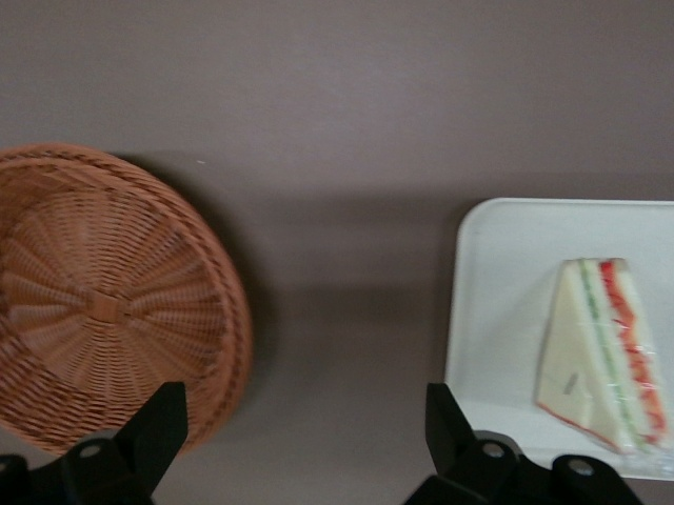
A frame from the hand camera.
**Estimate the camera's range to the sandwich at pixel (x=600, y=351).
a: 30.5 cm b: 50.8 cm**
a

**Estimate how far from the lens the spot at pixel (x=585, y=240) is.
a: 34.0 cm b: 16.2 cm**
a

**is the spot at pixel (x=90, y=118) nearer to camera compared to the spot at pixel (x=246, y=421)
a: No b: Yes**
b

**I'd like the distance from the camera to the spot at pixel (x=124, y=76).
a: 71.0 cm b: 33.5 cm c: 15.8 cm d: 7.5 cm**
b

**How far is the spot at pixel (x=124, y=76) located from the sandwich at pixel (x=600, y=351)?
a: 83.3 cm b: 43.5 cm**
b

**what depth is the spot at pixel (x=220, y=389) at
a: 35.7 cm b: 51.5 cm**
a

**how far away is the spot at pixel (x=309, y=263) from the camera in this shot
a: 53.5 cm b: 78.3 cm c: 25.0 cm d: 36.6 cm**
d

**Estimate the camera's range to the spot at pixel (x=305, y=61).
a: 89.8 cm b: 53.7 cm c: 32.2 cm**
c

